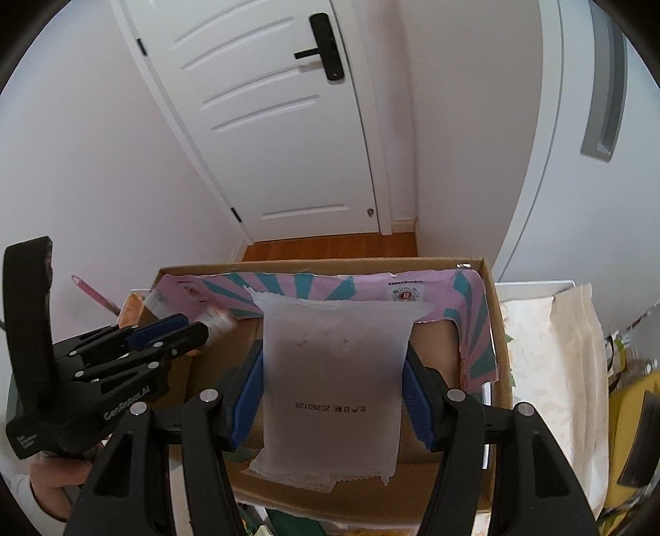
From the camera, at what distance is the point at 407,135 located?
828 mm

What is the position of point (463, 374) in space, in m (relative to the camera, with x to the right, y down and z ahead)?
(0.113, 0.080, 0.185)

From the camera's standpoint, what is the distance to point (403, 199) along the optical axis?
43.66 inches

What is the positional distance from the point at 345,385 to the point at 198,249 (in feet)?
3.994

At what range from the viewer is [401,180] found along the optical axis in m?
1.021

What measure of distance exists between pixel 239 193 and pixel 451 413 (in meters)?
1.306

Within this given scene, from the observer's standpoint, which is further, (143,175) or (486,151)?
(143,175)

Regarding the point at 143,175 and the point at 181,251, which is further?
the point at 181,251

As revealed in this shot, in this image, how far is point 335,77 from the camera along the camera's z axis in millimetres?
651

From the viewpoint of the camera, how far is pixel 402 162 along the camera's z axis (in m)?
0.938

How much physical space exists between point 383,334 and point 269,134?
103.0 cm

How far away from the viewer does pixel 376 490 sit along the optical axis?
0.119 metres

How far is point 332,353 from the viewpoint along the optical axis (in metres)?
0.104

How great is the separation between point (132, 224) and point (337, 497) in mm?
1032

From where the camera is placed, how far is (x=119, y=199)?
2.128ft

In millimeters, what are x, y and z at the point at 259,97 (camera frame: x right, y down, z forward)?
(-265, -694, 740)

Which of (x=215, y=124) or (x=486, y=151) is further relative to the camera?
(x=215, y=124)

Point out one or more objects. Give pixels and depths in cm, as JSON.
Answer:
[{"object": "frosted white translucent snack pouch", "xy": [334, 379], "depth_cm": 9.9}]
